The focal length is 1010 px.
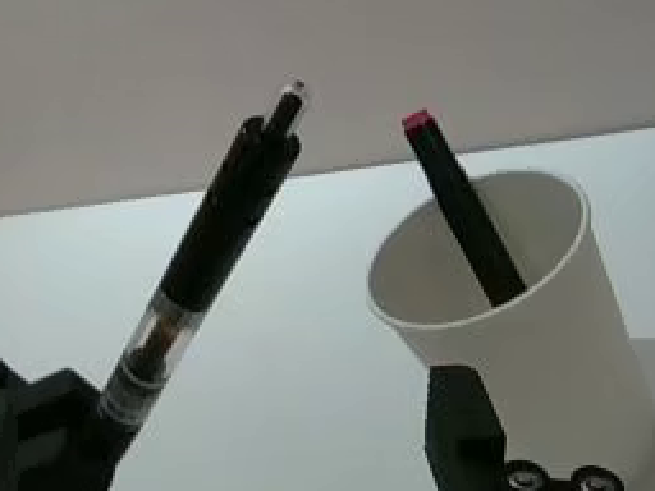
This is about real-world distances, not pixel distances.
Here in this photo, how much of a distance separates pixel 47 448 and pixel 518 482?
120 millimetres

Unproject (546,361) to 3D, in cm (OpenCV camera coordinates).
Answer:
(7.4, 3.9, 37.0)

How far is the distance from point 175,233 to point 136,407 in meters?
0.55

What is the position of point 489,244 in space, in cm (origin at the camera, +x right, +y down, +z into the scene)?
(6.3, -0.2, 41.1)

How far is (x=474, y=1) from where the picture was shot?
23.03 inches

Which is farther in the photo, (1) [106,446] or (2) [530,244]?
(2) [530,244]

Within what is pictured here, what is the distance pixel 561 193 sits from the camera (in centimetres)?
39.7

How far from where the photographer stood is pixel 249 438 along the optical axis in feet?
1.82

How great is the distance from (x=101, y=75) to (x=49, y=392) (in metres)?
0.56

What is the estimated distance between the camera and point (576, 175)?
59.7 cm

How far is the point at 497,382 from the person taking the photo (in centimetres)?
37.5

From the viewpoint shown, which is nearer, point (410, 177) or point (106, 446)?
point (106, 446)

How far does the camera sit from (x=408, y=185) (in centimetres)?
66.9

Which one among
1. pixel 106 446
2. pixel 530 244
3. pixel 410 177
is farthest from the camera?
pixel 410 177

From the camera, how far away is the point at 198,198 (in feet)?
2.59

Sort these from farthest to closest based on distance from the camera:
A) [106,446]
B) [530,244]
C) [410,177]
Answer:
1. [410,177]
2. [530,244]
3. [106,446]

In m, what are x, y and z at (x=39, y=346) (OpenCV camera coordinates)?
(-0.209, 0.073, 0.725)

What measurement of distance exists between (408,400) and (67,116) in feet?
1.39

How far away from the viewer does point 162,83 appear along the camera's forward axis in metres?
0.74

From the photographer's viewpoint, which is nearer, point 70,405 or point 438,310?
point 70,405

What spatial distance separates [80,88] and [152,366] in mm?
606

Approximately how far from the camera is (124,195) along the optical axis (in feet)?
2.79

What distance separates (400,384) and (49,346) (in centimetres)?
30.0
